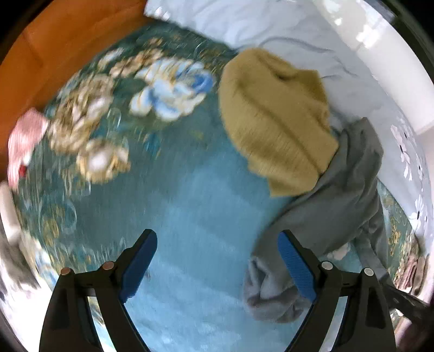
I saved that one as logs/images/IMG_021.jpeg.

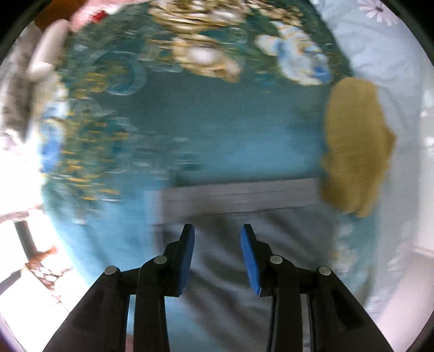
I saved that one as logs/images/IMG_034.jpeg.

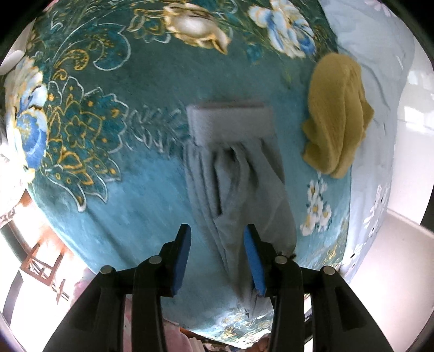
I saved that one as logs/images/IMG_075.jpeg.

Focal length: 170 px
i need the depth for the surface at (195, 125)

Estimated at 7.1 in.

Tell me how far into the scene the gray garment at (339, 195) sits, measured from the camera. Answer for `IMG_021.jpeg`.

About 11.6 in.

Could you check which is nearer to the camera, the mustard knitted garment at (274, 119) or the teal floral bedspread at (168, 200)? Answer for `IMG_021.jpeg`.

Closer: the mustard knitted garment

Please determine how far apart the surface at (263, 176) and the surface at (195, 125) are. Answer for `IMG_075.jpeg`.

I'd say 4.6 in.

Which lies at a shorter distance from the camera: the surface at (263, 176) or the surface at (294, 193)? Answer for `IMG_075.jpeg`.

That would be the surface at (263, 176).

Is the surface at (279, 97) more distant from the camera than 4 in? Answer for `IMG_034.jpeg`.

Yes

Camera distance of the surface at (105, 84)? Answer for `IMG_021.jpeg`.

11.1 in, roughly.

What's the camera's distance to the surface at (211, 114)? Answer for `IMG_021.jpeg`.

Estimated at 12.2 in.

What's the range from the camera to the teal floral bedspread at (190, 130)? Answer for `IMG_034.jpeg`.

I'd say 8.1 in.

